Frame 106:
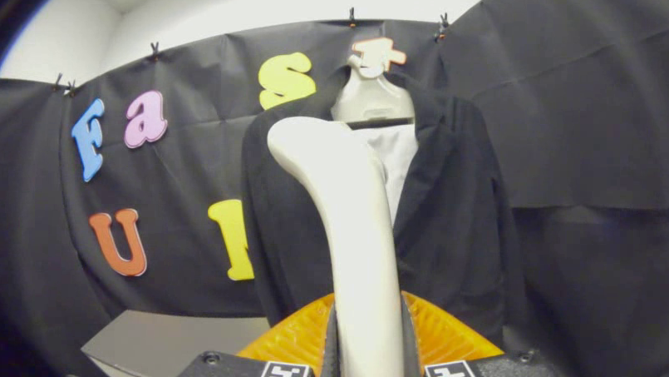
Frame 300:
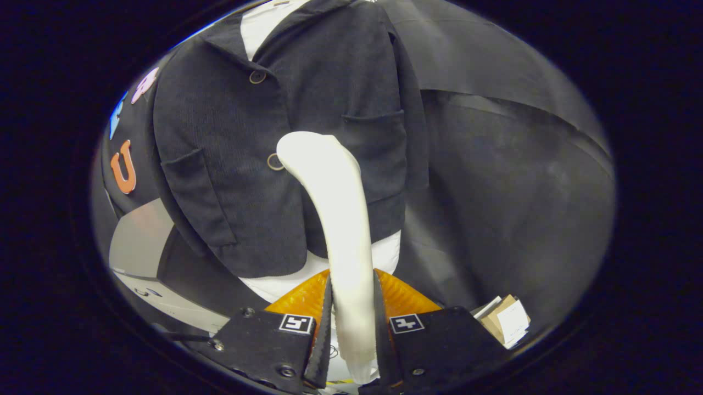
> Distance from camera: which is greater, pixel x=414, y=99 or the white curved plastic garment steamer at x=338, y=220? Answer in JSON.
{"answer": "pixel x=414, y=99"}
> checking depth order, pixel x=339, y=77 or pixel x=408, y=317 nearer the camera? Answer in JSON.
{"answer": "pixel x=408, y=317"}
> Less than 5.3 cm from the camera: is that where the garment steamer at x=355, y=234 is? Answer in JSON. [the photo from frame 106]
{"answer": false}
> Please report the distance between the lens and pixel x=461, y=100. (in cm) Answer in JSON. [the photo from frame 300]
{"answer_cm": 32.4}
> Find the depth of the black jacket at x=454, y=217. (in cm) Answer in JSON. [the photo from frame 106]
{"answer_cm": 36.9}
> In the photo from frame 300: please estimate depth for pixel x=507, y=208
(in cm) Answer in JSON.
{"answer_cm": 35.1}
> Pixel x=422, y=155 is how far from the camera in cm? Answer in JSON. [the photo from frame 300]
{"answer_cm": 29.7}
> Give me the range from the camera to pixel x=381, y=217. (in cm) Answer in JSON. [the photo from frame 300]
{"answer_cm": 28.0}
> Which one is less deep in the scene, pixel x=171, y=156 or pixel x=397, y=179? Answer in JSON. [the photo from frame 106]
{"answer": "pixel x=397, y=179"}
